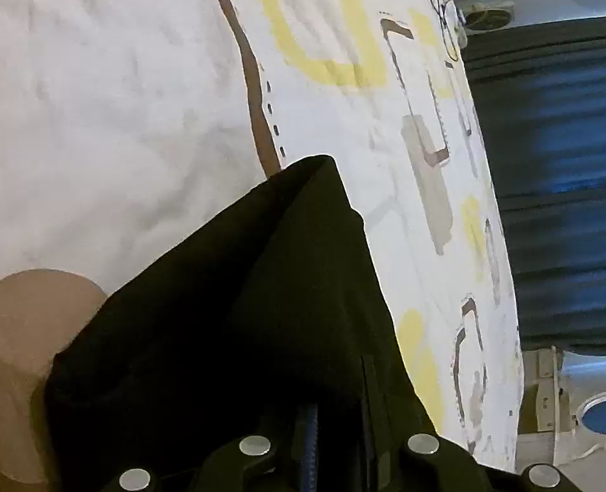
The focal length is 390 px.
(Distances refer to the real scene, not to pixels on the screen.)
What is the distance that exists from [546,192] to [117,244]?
318.0 cm

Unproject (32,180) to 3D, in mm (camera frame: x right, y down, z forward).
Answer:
(-81, -21, 96)

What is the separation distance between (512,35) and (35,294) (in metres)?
3.151

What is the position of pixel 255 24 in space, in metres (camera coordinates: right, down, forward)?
(-0.031, -0.135, 0.211)

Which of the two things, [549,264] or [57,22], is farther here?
[549,264]

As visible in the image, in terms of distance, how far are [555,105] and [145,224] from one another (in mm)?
3123

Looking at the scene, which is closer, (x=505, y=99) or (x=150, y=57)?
(x=150, y=57)

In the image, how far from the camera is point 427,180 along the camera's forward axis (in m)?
0.503

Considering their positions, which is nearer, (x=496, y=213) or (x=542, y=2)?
(x=496, y=213)

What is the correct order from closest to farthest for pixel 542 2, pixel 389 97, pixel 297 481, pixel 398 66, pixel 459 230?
pixel 297 481
pixel 389 97
pixel 398 66
pixel 459 230
pixel 542 2

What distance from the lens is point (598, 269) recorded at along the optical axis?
255.3 centimetres

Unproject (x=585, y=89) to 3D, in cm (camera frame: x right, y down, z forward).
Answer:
(205.2, -121.3, 218.5)

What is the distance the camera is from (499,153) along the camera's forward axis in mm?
2693

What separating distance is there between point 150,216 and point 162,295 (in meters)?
0.032

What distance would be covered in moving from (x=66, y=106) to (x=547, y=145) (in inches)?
123.66

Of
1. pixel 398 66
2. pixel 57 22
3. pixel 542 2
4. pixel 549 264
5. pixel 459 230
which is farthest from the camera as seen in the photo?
pixel 549 264

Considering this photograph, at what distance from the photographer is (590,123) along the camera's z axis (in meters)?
2.254

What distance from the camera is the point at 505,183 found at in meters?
2.746

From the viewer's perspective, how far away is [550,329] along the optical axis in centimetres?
292.3

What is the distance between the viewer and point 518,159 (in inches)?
103.79

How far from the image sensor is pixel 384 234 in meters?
0.337

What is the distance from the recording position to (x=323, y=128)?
0.881 ft

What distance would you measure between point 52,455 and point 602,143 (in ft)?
10.766
